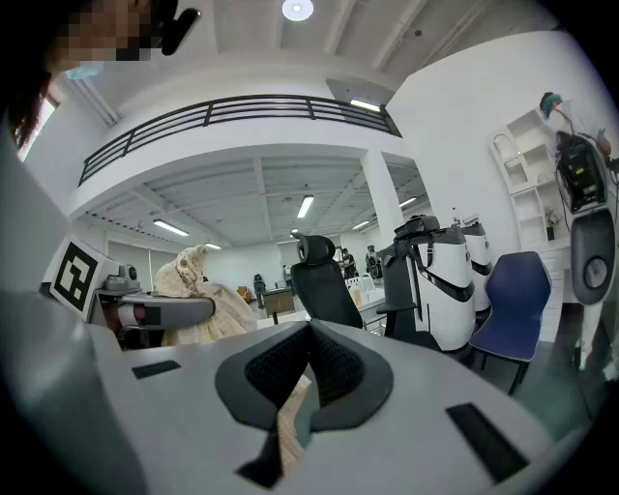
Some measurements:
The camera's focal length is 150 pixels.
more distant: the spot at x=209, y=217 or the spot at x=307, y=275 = the spot at x=209, y=217
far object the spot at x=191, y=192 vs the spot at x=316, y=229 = the spot at x=316, y=229
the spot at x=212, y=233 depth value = 3.81 meters
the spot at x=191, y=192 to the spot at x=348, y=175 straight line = 2.97 meters
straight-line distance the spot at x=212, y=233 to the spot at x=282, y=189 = 2.69 meters
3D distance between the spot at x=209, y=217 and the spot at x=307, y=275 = 3.58 meters
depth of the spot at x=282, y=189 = 2.76 meters
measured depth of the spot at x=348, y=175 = 2.70 meters
